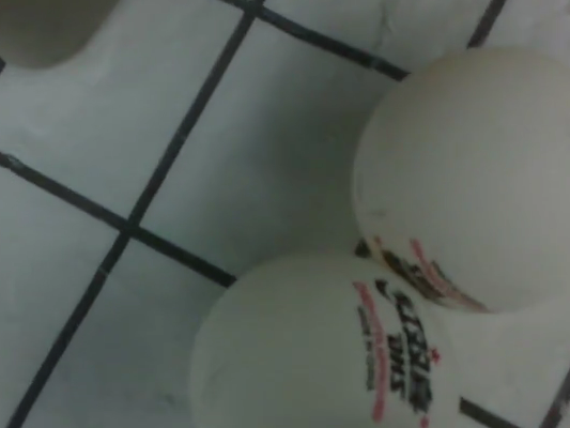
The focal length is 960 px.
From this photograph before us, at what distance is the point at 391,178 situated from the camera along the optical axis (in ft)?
0.486

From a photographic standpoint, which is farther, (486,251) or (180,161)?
(180,161)

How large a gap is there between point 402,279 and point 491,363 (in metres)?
0.031

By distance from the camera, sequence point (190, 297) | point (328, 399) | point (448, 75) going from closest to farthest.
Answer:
point (328, 399) → point (448, 75) → point (190, 297)

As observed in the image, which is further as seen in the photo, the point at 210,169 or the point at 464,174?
the point at 210,169

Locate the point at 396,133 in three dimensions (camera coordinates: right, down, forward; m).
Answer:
(0.016, -0.012, 0.149)

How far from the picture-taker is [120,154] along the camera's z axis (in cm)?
18.1

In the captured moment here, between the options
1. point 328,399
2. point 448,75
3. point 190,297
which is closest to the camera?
point 328,399

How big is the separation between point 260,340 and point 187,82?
0.218ft

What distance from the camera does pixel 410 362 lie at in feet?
0.431

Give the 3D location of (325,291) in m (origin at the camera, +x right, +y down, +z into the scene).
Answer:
(0.006, 0.011, 0.135)

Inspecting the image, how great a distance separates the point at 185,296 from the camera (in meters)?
0.171

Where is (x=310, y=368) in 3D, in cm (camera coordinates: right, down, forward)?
(0.4, 2.1, 13.0)

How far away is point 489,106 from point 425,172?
0.013 m

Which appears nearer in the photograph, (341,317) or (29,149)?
(341,317)

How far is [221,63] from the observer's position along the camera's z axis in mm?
185

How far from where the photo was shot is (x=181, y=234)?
6.89 inches

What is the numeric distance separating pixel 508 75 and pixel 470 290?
0.032 meters

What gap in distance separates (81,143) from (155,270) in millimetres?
29

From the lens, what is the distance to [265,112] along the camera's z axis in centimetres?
18.1

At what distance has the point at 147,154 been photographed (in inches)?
7.10

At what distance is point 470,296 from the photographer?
14.5 cm

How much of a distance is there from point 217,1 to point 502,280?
8.1 cm
